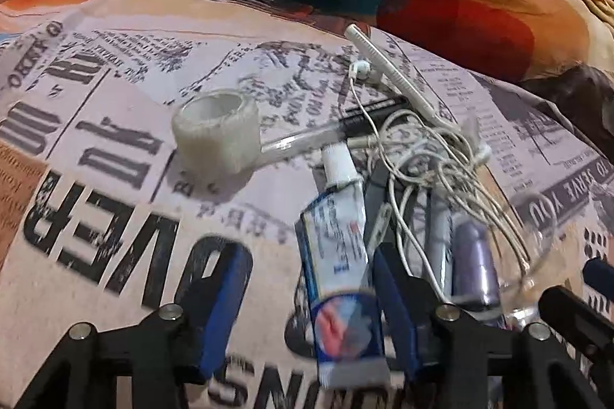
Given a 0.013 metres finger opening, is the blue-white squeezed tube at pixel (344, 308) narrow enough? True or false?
False.

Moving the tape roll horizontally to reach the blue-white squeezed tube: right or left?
Right.

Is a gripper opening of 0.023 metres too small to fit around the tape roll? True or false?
True.

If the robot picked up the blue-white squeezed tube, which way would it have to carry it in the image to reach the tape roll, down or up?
Up.

